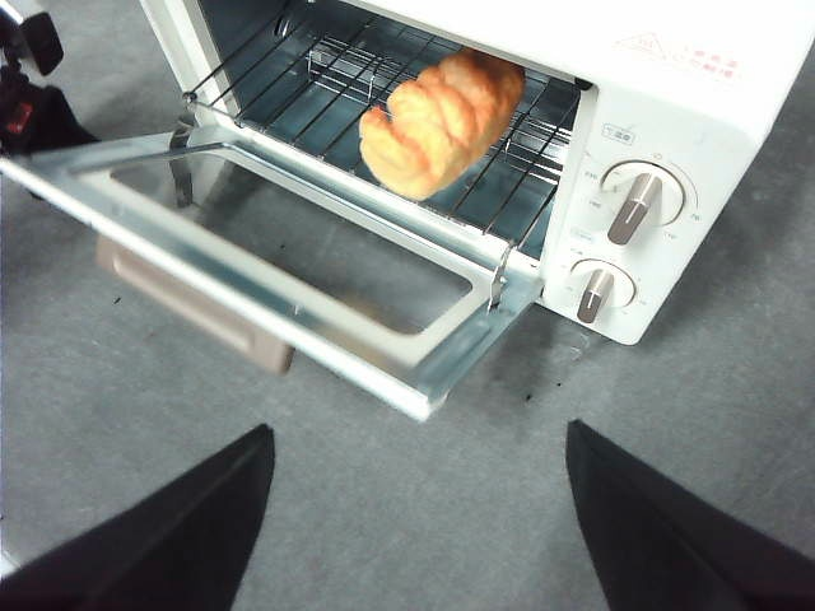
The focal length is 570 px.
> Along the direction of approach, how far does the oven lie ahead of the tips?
Looking down the gripper's axis, the fingertips are behind the oven by 35.2 centimeters.
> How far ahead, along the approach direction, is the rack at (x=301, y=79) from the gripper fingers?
Depth-wise, along the approach, the rack lies in front of the fingers by 41.8 centimeters.
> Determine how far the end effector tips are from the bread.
The Euclidean distance from the gripper fingertips to the bread is 23.9 centimeters.
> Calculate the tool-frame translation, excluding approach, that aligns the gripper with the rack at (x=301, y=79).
Aligning the claw with the rack at (x=301, y=79) in the gripper frame takes 9.8 centimeters to the left and 7.3 centimeters up.
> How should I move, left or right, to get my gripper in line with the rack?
In the photo, the rack is found to the left of the gripper.
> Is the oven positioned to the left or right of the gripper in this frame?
Measured against the claw, the oven lies left.
